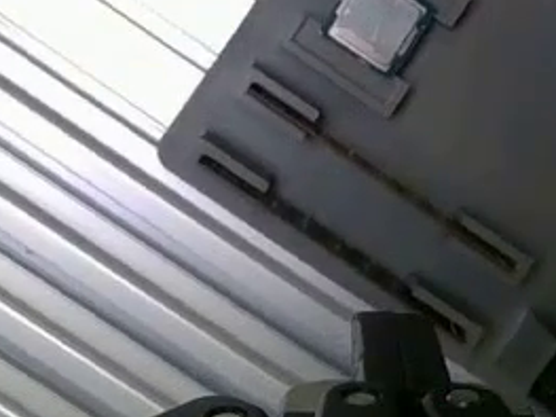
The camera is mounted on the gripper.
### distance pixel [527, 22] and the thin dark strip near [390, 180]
About 9.1 cm.

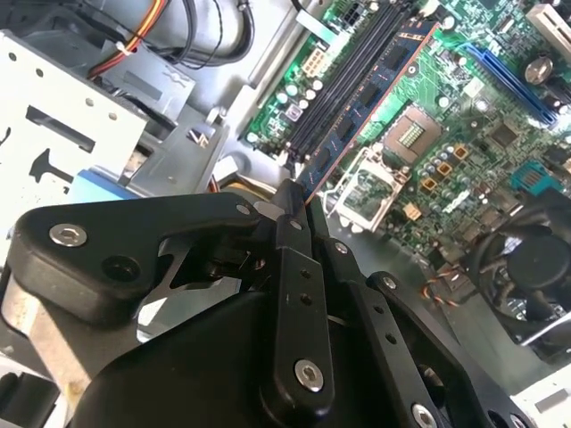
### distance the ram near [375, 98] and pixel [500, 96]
About 21.4 cm.

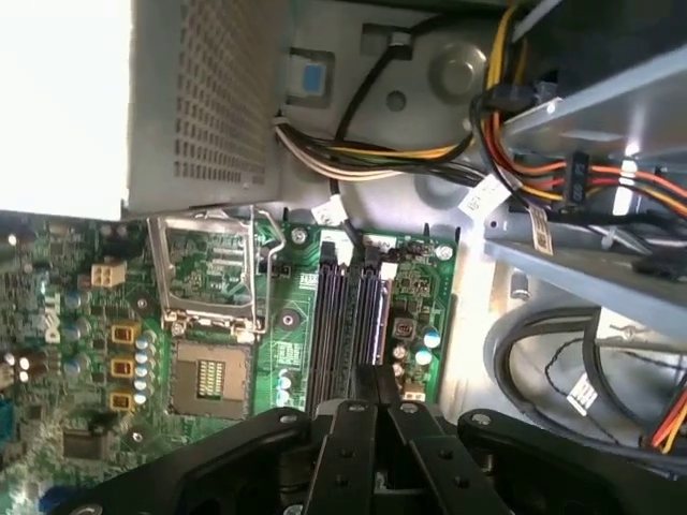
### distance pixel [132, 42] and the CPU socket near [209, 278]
About 15.9 cm.

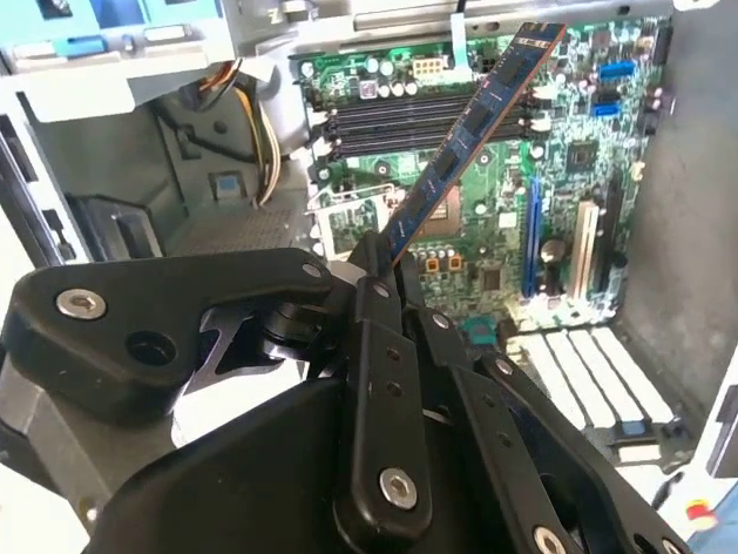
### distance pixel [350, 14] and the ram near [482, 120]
About 21.4 cm.

